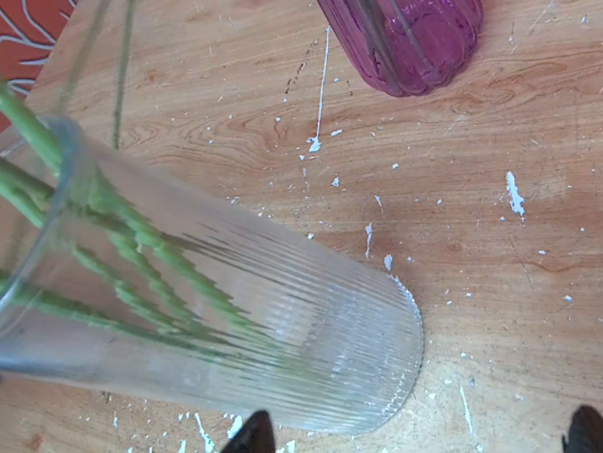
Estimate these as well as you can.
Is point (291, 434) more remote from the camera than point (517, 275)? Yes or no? Yes
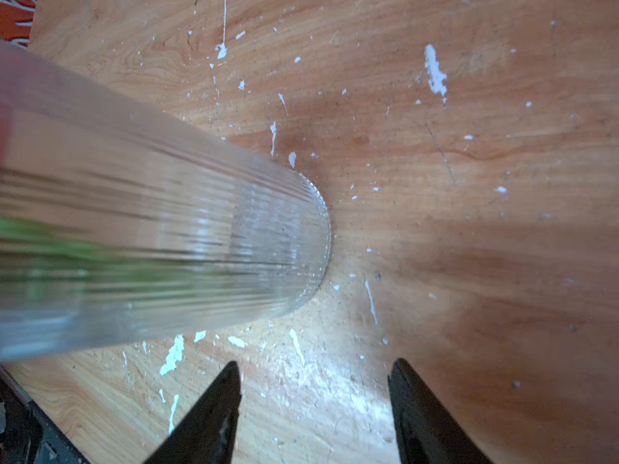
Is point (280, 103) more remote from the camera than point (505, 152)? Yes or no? Yes
